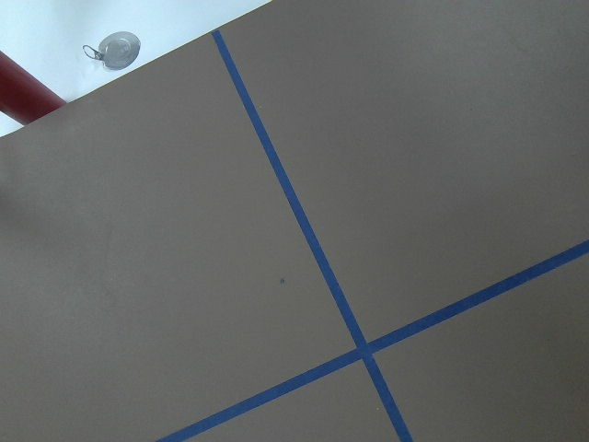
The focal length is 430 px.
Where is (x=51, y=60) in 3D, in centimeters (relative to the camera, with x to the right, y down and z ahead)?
(-36.3, -24.3, 63.6)

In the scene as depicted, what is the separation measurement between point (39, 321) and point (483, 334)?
17.56 inches

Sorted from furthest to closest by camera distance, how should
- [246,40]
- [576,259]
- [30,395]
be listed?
[246,40], [30,395], [576,259]

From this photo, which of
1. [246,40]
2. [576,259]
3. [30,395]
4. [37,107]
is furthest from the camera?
[37,107]

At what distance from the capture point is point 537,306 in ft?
1.241

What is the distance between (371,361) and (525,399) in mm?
132

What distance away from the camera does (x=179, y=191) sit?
0.464m

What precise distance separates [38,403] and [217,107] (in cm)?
36.2

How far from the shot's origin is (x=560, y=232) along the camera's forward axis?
390mm

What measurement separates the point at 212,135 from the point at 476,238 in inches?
11.57

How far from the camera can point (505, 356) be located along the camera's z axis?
14.68 inches

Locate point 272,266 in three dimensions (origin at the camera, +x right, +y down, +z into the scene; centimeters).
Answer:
(-2.2, 4.4, 42.6)

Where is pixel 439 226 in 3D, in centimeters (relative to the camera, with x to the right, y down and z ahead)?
(13.9, 0.3, 40.9)

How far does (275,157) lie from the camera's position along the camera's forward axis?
0.455 m

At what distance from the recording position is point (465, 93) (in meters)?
0.437

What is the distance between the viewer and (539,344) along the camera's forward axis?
14.59 inches

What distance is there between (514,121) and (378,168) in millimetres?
141

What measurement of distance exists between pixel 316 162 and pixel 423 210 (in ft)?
0.390

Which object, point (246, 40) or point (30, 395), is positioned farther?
point (246, 40)

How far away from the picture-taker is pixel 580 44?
16.92 inches

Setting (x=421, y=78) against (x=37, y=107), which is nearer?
(x=421, y=78)

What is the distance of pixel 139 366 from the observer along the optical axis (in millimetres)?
424
